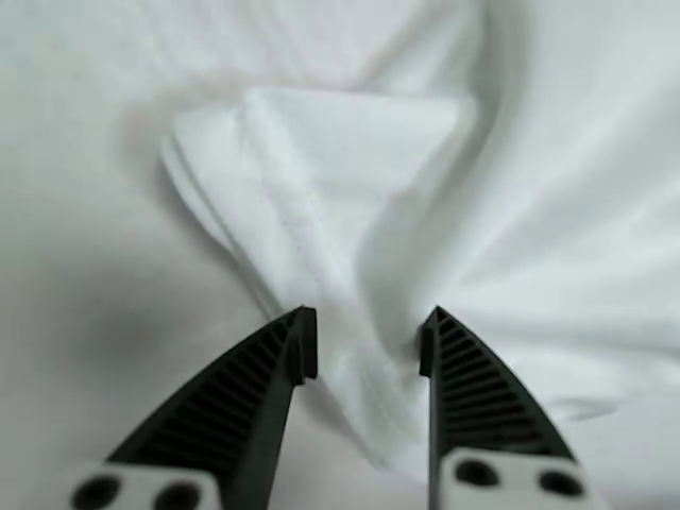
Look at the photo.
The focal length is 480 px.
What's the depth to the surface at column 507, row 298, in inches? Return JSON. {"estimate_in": 6.0}
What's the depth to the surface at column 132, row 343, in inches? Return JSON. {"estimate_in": 5.4}
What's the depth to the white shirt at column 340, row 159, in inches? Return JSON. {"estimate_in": 5.2}
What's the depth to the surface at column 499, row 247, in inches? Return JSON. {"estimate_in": 5.7}
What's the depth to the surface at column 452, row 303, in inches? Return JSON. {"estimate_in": 5.8}
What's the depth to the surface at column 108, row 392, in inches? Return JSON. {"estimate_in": 5.6}
